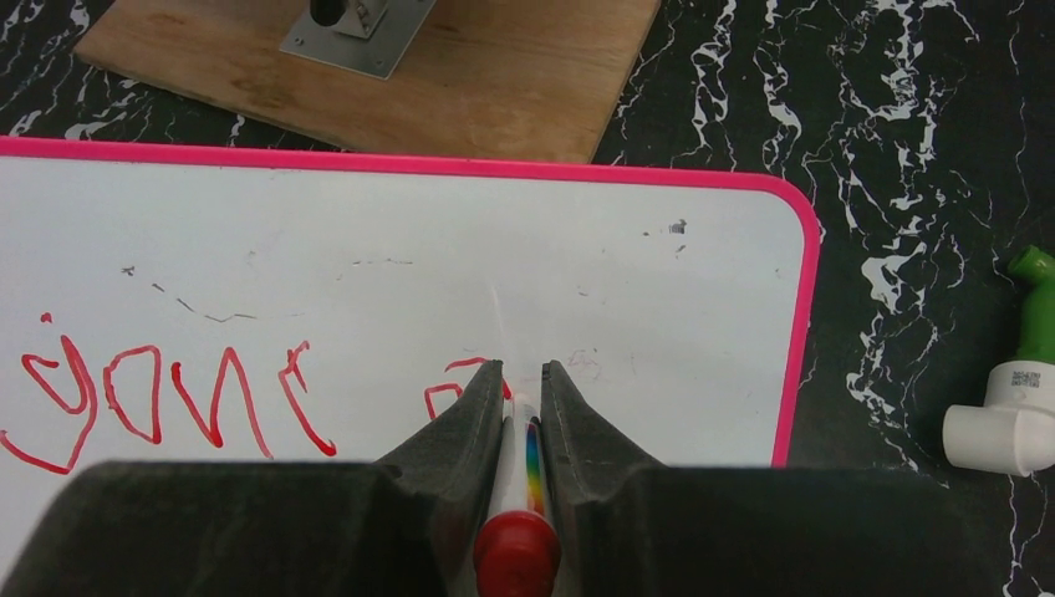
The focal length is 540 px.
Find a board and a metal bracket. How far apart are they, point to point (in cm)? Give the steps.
Board: pixel (503, 87), depth: about 40.5 cm
Metal bracket: pixel (363, 50), depth: about 42.3 cm
Offset across the image: about 11.7 cm
Depth offset = 42.3 - 40.5 = 1.8 cm
Straight-line distance = sqrt(offset across the image^2 + depth offset^2) = sqrt(11.7^2 + 1.8^2) = 11.8 cm
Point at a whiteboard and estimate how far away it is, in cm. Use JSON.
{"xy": [342, 273], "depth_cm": 17.9}
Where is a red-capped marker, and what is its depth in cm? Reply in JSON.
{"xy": [518, 544], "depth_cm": 7.6}
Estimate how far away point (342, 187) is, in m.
0.173
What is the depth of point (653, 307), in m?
0.188
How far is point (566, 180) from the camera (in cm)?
17.8
